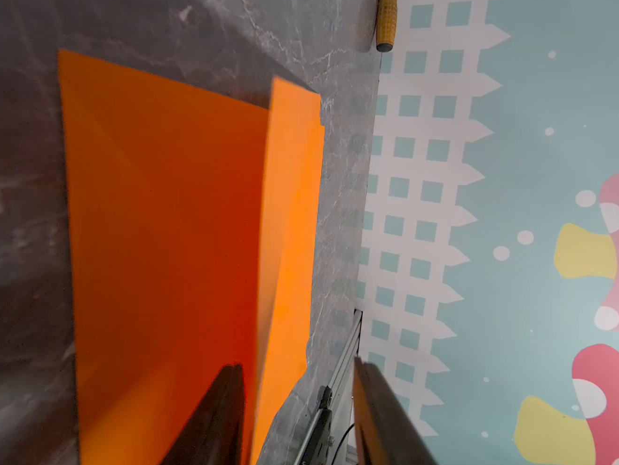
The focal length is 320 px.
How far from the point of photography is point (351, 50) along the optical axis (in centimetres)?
27.2

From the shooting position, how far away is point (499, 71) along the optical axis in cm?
44.0

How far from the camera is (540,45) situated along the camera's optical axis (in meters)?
0.419

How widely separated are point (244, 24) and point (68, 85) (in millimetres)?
79

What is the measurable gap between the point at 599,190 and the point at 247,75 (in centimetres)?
50.7

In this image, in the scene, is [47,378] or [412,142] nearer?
[47,378]

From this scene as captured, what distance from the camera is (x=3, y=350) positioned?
65mm

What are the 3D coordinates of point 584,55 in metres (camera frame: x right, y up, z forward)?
(0.352, 0.213, 0.406)

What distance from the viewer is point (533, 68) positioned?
16.79 inches

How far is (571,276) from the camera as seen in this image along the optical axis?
0.464 meters

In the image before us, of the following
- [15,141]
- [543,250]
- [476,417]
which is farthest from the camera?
[476,417]

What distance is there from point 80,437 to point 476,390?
1.946 feet

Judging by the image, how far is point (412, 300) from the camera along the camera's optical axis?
0.548 m

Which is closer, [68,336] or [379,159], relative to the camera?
[68,336]

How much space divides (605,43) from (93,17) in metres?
0.562

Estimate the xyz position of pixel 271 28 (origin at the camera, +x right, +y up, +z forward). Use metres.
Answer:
(-0.018, 0.090, 0.141)

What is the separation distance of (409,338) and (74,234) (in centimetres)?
56.6

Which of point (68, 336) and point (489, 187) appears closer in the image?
point (68, 336)

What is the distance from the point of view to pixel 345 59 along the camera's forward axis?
261 mm

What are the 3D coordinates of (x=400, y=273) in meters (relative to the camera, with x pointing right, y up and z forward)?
(0.152, -0.062, 0.546)

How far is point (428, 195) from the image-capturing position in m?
0.505

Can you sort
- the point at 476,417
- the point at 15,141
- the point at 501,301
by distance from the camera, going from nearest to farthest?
the point at 15,141 < the point at 501,301 < the point at 476,417

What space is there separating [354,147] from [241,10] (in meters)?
0.241
